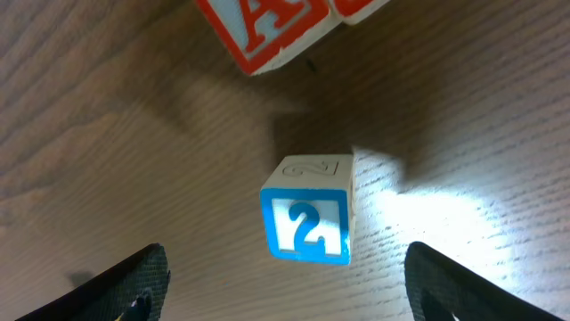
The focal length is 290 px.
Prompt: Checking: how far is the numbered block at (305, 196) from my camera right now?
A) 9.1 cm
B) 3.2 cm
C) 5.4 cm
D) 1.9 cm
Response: A

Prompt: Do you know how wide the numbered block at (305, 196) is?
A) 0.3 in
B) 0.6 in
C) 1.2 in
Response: C

